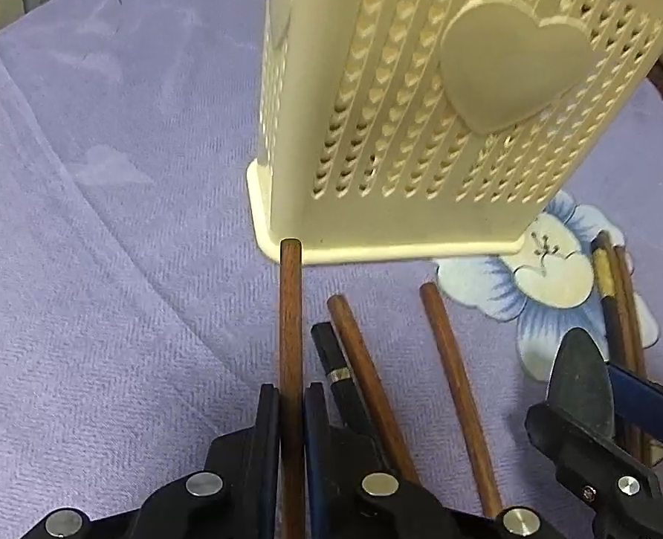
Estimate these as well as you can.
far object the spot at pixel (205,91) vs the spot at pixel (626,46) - The spot at pixel (205,91).
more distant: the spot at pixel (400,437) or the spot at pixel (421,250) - The spot at pixel (421,250).
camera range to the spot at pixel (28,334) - 138 mm.
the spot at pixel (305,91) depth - 120 mm.
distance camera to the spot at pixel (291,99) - 125 mm.
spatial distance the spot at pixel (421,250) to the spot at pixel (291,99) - 96 mm.
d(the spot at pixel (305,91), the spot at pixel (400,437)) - 113 mm.
